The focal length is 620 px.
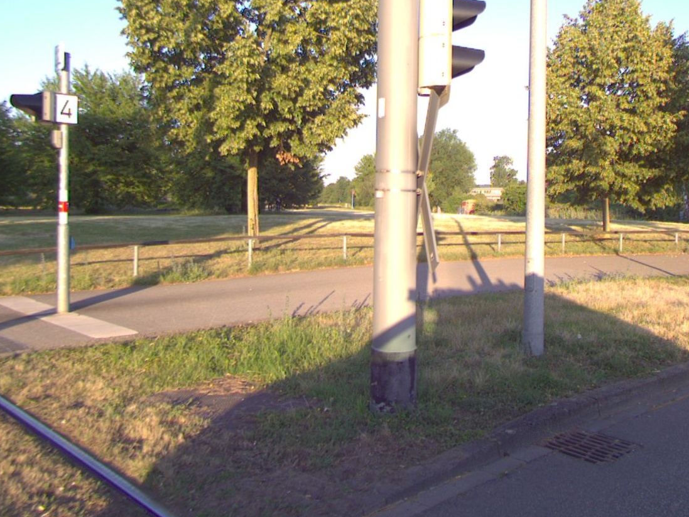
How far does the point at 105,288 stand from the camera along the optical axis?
11.0m

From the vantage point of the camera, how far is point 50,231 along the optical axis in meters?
21.9

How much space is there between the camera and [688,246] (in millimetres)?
19219

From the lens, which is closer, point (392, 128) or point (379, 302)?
point (392, 128)

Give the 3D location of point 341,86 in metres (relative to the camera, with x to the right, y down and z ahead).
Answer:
(-0.07, -4.33, 16.08)

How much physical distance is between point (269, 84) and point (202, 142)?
2.03 metres

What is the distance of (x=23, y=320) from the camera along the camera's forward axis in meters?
8.06

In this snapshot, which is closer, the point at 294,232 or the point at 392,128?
the point at 392,128

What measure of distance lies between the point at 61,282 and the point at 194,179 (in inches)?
1171

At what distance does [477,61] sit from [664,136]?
53.2 feet

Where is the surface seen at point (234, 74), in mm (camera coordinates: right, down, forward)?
(-2272, -3676, 12826)

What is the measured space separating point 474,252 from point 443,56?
458 inches

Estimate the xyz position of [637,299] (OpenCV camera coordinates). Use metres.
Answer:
(4.32, 0.59, 9.05)

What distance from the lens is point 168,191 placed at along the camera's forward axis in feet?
139

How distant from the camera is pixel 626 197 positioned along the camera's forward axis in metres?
20.0

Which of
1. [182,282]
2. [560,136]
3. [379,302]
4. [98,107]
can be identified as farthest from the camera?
[98,107]

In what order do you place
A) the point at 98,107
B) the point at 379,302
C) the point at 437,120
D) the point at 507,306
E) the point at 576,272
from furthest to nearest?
the point at 98,107
the point at 576,272
the point at 379,302
the point at 507,306
the point at 437,120

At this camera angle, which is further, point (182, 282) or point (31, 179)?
point (31, 179)

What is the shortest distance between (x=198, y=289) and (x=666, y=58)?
15106mm

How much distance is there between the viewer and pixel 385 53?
14.4 feet

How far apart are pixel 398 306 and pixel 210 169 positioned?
115ft

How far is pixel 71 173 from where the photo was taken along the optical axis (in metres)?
39.4

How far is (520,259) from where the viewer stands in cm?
1523
